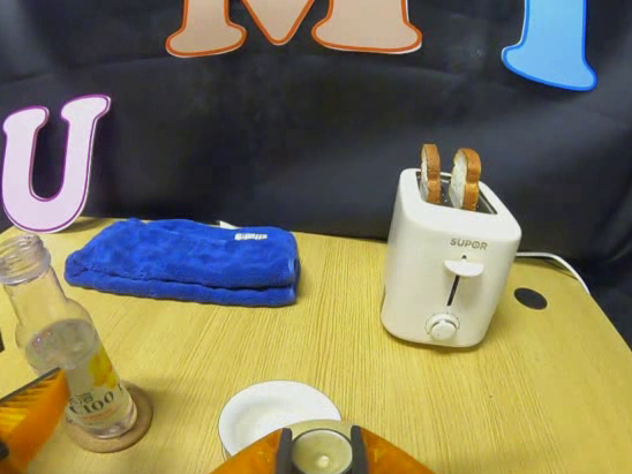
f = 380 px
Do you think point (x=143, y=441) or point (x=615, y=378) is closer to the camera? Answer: Point (x=143, y=441).
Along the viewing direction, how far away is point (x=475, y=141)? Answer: 20.4 in.
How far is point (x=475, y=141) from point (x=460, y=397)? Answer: 16.5 in.
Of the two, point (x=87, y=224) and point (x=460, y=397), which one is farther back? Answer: Point (x=87, y=224).
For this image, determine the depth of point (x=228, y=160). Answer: 24.1 in.
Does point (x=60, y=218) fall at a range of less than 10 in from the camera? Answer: No.
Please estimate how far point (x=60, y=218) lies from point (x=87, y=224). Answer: 2.7 in.
